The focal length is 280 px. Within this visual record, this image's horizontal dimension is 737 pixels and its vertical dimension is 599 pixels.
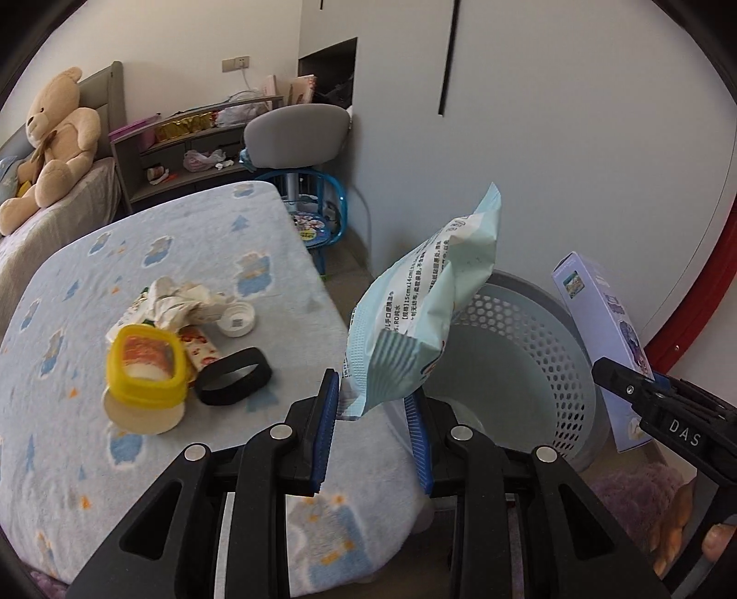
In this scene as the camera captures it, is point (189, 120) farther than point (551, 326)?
Yes

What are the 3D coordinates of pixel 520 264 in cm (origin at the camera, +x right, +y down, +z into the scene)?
(24.8, -8.2, 41.8)

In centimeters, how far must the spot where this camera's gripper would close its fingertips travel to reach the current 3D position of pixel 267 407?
12.6

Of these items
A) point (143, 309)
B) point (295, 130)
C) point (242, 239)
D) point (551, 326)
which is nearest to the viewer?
point (143, 309)

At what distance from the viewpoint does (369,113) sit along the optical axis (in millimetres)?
708

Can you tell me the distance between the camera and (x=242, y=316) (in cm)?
27.7

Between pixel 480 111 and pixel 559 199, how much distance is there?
216 mm

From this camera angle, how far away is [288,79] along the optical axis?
4.188 feet

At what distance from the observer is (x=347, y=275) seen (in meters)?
1.033

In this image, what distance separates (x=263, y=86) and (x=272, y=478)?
1.811m

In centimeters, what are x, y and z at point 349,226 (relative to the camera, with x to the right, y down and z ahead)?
(-8.1, -35.4, 110.1)

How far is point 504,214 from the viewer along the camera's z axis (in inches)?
16.48

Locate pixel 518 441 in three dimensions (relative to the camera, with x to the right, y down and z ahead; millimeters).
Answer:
(223, 190, 352)

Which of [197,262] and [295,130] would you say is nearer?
[197,262]

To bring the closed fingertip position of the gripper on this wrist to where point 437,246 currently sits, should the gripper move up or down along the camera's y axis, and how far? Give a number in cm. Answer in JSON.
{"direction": "up", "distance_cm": 5.7}

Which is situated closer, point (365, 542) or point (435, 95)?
point (365, 542)

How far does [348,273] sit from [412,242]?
0.379 meters

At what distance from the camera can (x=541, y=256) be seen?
1.224 ft

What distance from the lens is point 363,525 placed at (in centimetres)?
15.6

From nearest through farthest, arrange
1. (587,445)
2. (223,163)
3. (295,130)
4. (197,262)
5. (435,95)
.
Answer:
(587,445) → (197,262) → (435,95) → (295,130) → (223,163)

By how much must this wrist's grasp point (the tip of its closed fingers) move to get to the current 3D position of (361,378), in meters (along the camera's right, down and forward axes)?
(-0.003, -0.013, -0.037)

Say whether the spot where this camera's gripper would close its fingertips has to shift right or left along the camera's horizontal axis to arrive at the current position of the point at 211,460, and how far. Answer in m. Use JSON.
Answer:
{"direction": "left", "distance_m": 0.044}

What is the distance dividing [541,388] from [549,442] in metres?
0.084

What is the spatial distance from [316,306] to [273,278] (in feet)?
0.236

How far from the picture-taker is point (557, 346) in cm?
30.8

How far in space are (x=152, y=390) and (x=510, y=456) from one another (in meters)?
0.209

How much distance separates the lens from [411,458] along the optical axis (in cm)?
19.5
